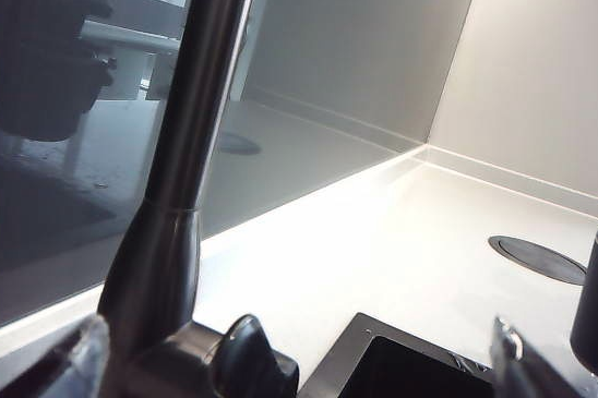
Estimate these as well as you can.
the faucet at (164,354) in-plane TCP correction (cm; use signs: + is right and up)	-6.7, -10.1
